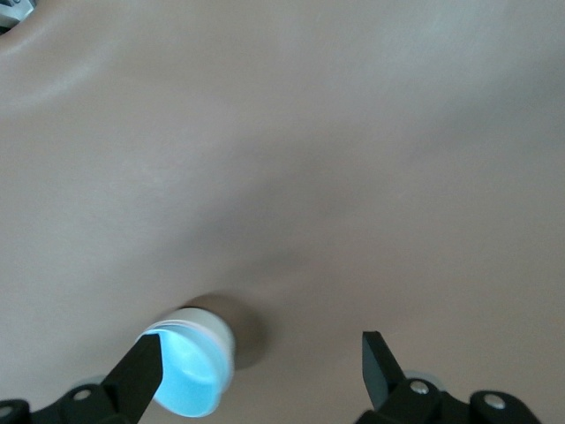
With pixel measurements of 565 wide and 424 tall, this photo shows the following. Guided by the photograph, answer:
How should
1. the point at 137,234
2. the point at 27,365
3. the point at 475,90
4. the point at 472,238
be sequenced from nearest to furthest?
the point at 475,90
the point at 472,238
the point at 137,234
the point at 27,365

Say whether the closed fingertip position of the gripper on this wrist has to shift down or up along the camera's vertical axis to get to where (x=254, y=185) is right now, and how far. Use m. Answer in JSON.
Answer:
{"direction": "up", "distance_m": 0.090}

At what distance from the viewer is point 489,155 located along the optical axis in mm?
332

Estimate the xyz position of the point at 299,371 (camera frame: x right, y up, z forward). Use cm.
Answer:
(2.0, -20.9, 44.9)

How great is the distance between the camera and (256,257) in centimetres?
41.1

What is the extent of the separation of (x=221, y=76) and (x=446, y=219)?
27.9cm

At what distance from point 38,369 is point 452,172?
2.011 feet

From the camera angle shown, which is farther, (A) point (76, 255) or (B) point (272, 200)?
(A) point (76, 255)

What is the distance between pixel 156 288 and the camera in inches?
16.97

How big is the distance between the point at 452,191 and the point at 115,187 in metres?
0.372

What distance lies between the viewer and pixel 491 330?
390 mm

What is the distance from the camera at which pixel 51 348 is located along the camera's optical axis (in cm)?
48.2

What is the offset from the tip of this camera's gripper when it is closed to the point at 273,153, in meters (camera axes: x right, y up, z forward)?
(-0.002, 0.124, 0.204)

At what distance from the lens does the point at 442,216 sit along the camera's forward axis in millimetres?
359

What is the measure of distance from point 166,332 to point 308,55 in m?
0.333

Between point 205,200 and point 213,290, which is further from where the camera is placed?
point 213,290

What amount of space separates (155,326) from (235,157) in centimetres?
21.1

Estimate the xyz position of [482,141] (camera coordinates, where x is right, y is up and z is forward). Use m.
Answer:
(0.192, 0.069, 0.329)

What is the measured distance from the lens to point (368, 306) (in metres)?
0.406

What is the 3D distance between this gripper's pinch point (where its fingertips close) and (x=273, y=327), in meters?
0.284

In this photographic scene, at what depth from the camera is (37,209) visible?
16.39 inches

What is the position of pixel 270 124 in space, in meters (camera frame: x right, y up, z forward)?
(-0.015, 0.094, 0.358)

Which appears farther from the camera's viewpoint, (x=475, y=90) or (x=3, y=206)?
(x=3, y=206)

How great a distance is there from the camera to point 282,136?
0.361 metres

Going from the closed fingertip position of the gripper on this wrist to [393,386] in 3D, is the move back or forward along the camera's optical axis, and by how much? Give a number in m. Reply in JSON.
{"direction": "back", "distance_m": 0.053}

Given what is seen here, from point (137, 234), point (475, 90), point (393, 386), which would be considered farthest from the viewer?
point (137, 234)

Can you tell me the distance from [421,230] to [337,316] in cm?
14.4
